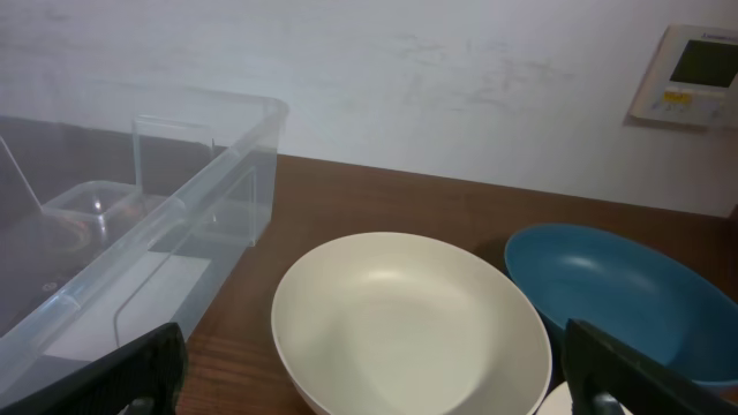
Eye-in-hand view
the white bowl seen at (408, 332) sideways correction (millimetres):
36 to the right
the white bowl seen at (408, 332) approach depth from fingertips (millimetres):
176
